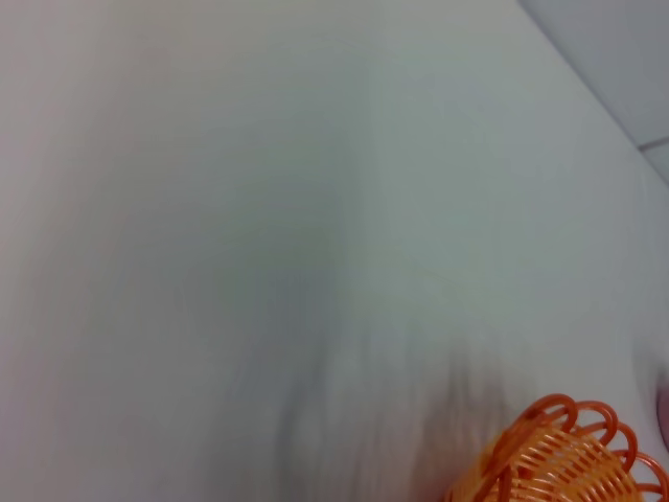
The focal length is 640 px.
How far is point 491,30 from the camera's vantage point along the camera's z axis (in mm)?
362

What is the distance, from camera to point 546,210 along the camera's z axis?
356 millimetres

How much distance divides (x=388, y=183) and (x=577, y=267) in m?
0.175

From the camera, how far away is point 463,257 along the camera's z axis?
0.276 metres

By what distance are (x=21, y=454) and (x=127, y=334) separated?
0.112 ft

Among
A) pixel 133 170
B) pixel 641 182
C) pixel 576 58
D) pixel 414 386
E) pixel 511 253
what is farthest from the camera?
pixel 641 182

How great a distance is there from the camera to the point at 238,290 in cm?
17.9

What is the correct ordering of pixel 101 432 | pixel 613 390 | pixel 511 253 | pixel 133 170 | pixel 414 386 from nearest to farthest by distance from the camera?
pixel 101 432 < pixel 133 170 < pixel 414 386 < pixel 511 253 < pixel 613 390

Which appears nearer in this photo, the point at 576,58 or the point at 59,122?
the point at 59,122

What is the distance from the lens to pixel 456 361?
9.91 inches

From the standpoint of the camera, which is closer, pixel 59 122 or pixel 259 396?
pixel 59 122

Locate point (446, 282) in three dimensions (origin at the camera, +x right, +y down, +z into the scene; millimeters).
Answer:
(49, 12, 262)

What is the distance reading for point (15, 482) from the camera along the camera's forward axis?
4.95 inches

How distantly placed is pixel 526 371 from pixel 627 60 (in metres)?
0.253

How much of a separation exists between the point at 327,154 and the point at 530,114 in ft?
0.644

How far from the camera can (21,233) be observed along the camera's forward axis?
139 mm

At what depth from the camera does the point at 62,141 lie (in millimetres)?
151

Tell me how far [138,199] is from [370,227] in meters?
0.095

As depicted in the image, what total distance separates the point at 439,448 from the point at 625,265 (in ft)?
0.876

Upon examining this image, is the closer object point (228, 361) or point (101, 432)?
point (101, 432)

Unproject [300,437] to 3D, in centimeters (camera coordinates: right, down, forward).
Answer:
(-0.8, 5.3, 18.2)

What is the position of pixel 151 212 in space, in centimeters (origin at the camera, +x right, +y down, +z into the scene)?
(-4.5, -1.1, 16.5)

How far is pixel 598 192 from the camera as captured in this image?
427 mm
